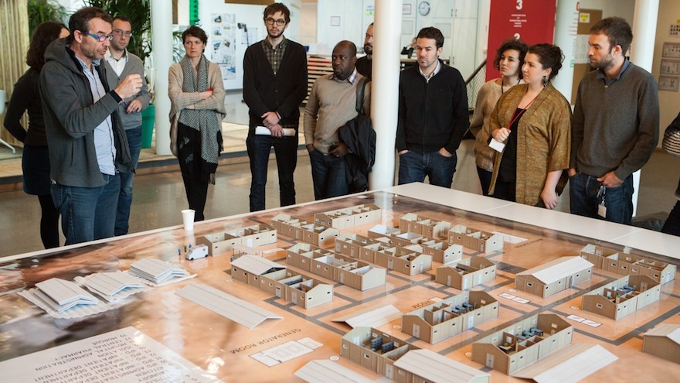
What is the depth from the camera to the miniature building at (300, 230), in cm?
306.8
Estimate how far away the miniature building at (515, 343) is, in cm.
202.0
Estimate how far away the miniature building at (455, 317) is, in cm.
217.8
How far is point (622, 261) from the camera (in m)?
2.746
